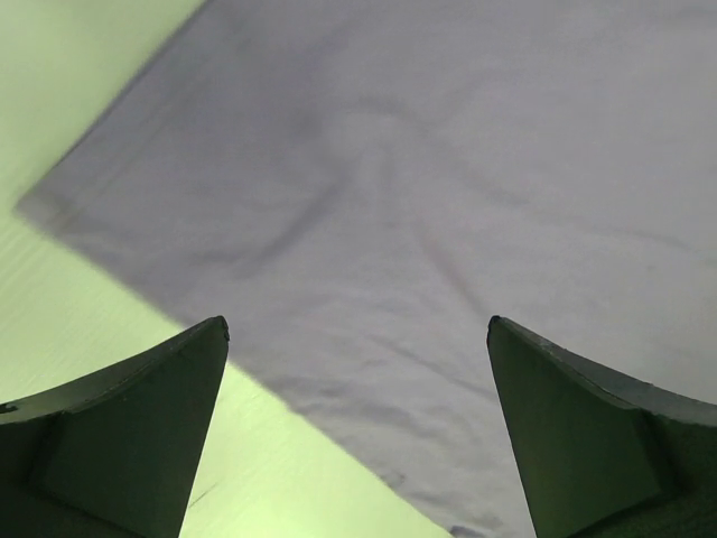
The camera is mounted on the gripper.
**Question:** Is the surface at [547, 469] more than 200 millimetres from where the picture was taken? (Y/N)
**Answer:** N.

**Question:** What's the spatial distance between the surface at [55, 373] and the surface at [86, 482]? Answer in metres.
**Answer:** 0.199 metres.

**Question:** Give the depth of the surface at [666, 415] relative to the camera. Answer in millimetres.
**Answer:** 66 millimetres.

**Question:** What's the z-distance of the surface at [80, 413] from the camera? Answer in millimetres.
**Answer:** 73 millimetres.

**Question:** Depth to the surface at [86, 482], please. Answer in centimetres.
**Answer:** 7.5 centimetres.

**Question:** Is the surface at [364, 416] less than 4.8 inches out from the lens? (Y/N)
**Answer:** N.

